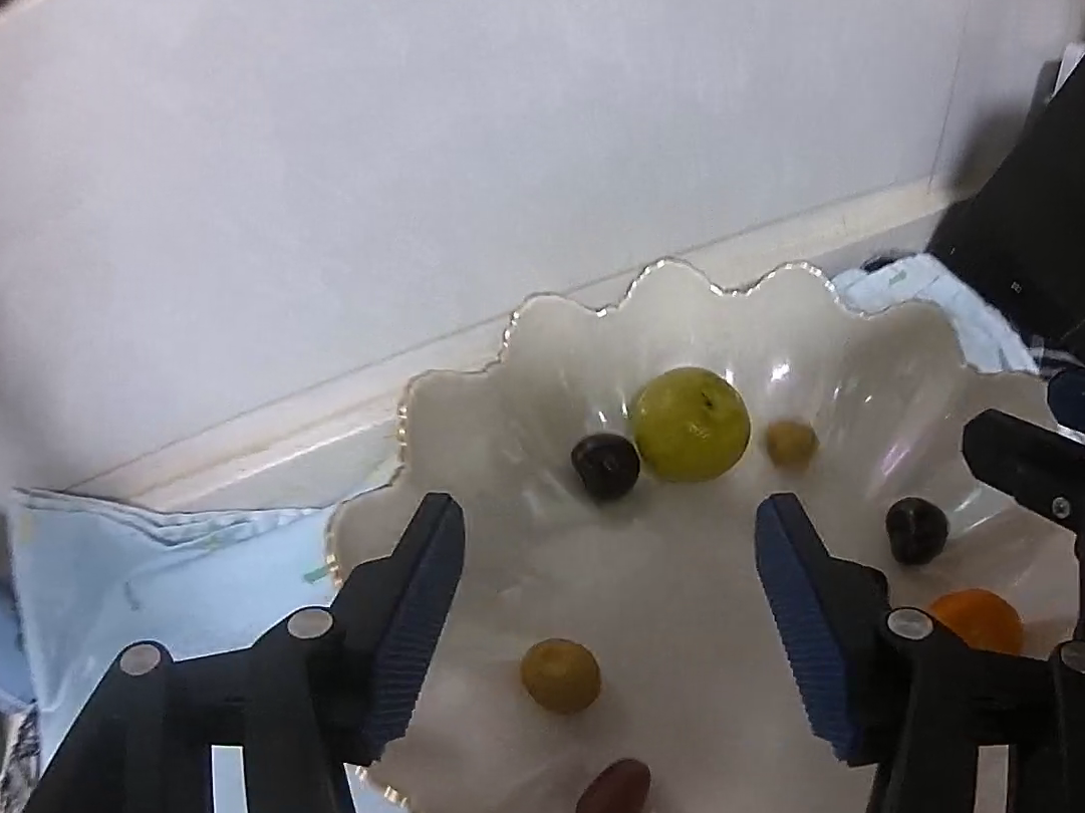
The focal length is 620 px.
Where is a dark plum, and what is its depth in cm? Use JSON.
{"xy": [605, 465], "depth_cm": 24.5}
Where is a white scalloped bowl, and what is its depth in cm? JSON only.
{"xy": [455, 388], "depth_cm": 23.0}
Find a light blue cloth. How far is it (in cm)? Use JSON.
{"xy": [114, 569], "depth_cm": 20.1}
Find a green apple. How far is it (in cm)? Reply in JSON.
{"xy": [690, 424], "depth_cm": 23.8}
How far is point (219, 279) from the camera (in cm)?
19.0
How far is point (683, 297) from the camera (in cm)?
27.4
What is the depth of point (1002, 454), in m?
0.131
